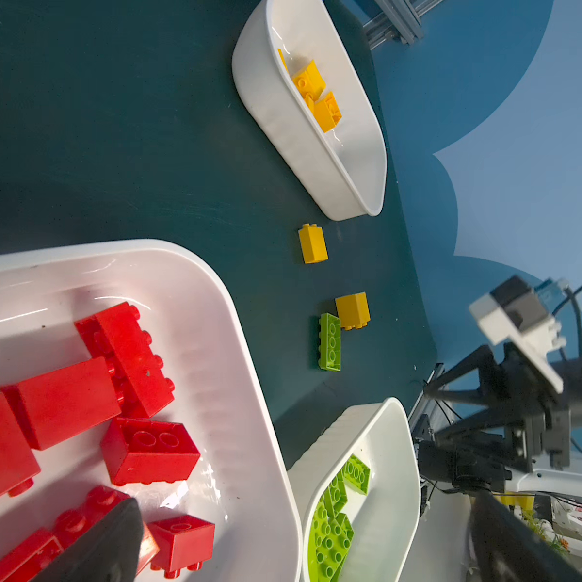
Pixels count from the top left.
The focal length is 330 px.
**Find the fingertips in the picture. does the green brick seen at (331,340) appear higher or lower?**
In the picture, the green brick seen at (331,340) appears higher than the fingertips.

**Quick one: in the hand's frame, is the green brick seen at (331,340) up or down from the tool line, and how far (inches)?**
The gripper's vertical error to the green brick seen at (331,340), expressed in its own frame, is 4.6 in down.

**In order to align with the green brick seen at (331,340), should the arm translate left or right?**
Right, as far as I can tell.

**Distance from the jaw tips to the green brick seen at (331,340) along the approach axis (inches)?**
11.0 in ahead.

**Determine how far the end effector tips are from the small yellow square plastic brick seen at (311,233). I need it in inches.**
The fingertips are 12.7 in from the small yellow square plastic brick seen at (311,233).

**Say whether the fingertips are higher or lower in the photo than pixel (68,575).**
In the photo, the fingertips appear higher than pixel (68,575).

